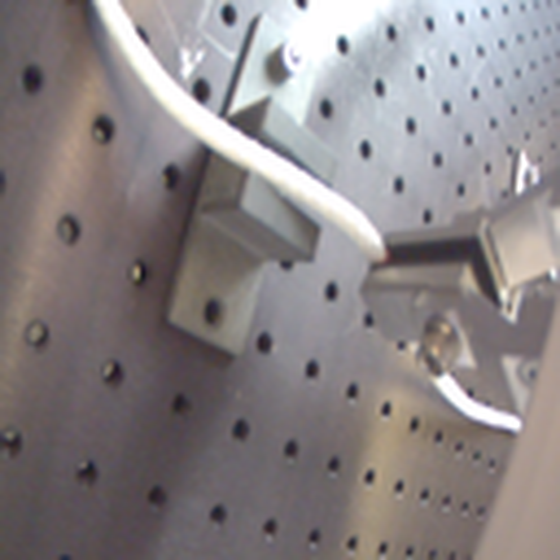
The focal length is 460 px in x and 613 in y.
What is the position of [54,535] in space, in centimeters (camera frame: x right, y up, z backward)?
(-7.0, -5.8, -12.1)

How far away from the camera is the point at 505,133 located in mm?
271

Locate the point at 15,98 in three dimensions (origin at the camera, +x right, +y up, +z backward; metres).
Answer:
(-0.075, 0.039, -0.110)

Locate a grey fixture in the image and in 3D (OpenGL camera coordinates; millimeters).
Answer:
(229, 229), at (-17, 13, -145)

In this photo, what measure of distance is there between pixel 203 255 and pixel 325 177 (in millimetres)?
43

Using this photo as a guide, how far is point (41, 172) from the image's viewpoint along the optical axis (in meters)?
0.116

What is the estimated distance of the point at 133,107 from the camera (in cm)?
13.2

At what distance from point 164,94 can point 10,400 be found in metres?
0.078

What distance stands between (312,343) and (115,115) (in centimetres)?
9.7

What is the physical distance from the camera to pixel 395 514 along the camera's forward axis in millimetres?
217

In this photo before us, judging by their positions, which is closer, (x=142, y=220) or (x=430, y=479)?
(x=142, y=220)

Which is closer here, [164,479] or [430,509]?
[164,479]

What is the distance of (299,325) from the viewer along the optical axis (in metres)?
0.174

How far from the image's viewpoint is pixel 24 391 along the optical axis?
0.115 m

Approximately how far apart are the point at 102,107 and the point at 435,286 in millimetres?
101

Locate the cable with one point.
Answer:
(164,98)

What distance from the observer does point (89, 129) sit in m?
0.124

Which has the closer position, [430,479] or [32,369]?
[32,369]

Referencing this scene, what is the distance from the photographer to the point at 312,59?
6.80 inches
